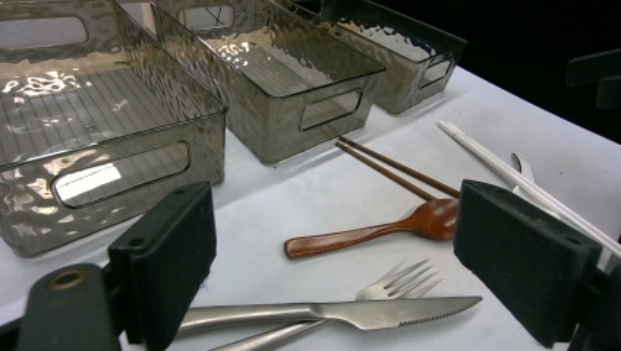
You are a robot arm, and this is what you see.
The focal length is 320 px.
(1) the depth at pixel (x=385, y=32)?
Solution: 50.7 cm
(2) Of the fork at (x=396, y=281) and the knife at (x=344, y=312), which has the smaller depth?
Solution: the knife
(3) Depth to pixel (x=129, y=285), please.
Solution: 6.3 cm
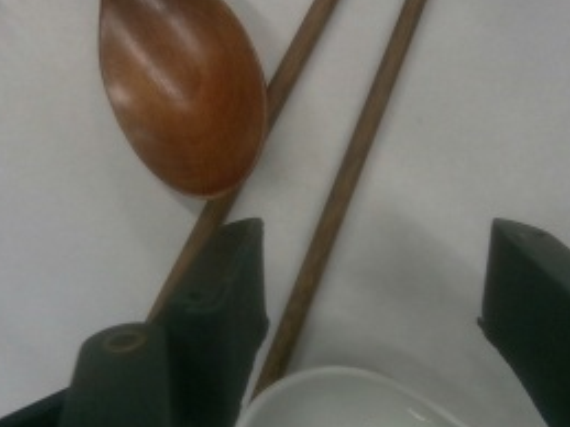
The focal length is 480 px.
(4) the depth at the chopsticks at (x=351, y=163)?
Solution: 13.2 cm
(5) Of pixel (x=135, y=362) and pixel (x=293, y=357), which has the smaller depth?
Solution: pixel (x=135, y=362)
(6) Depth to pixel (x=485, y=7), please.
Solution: 12.7 cm
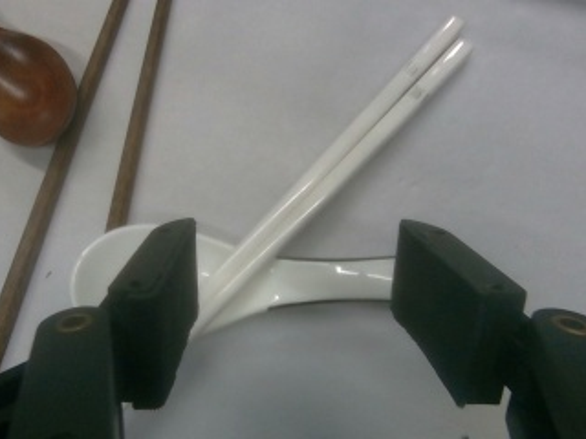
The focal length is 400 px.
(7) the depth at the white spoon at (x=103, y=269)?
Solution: 12.6 cm
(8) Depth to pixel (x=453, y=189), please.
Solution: 15.4 cm
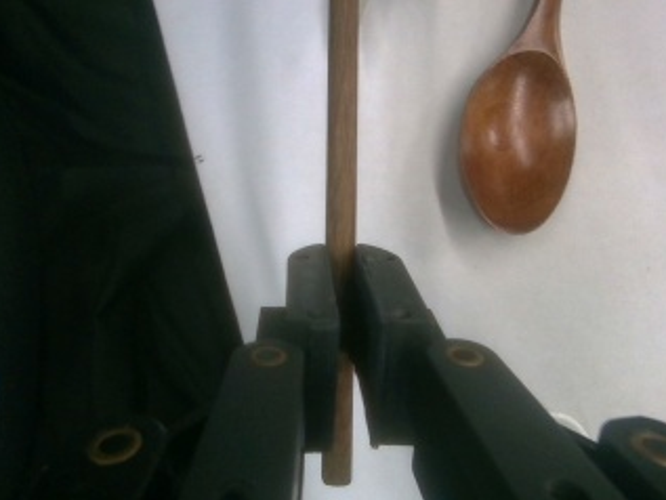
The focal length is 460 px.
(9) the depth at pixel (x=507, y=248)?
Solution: 17.3 cm
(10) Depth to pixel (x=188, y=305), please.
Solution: 19.7 cm
